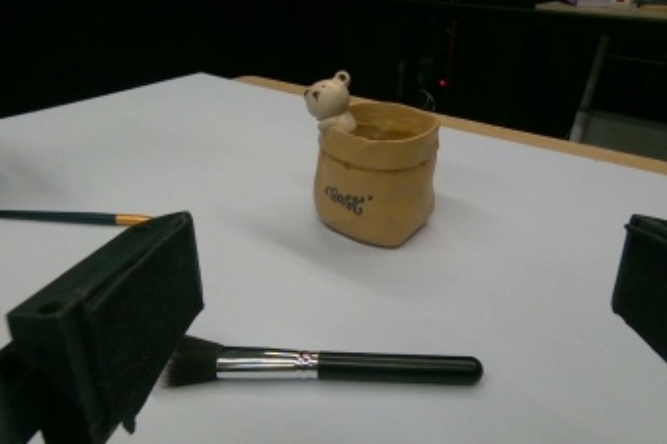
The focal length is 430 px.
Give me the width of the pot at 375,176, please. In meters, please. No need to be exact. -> 0.07
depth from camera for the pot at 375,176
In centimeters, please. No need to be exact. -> 26
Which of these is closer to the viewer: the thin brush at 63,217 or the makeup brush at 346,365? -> makeup brush
